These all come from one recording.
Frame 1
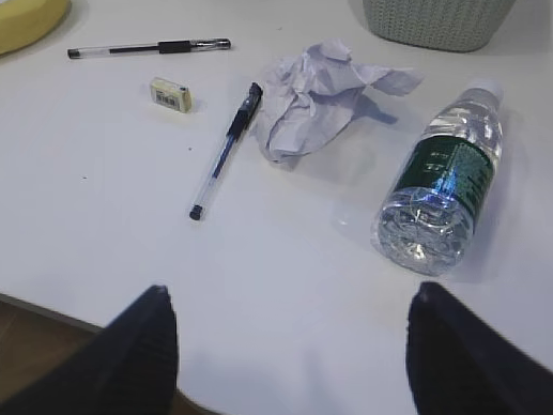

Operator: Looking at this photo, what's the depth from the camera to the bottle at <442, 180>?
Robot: About 13.3 in.
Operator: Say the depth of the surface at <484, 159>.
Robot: I'd say 14.1 in.
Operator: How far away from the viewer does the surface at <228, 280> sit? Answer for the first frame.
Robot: The depth is 14.3 in.
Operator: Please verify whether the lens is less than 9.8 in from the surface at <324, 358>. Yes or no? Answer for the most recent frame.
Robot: no
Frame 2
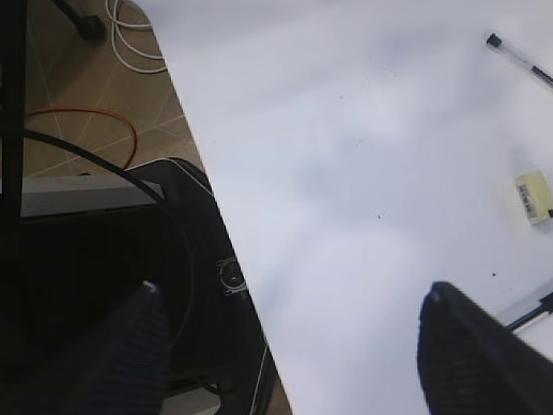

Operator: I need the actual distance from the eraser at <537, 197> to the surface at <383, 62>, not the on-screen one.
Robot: The distance is about 5.6 in.
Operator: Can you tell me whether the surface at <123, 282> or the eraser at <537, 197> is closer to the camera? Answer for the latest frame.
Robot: The nearer one is the eraser at <537, 197>.
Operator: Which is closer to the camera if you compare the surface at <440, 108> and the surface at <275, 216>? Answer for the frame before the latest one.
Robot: It looks like the surface at <275, 216> is nearer.
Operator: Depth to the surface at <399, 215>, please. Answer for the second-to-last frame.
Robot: The surface at <399, 215> sits about 13.3 in away.
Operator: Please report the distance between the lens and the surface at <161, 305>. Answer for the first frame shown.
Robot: 4.2 in, roughly.
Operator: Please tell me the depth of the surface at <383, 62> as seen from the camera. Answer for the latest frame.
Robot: It's 15.0 in away.
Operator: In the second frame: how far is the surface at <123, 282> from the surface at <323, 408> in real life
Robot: Approximately 15.5 in.
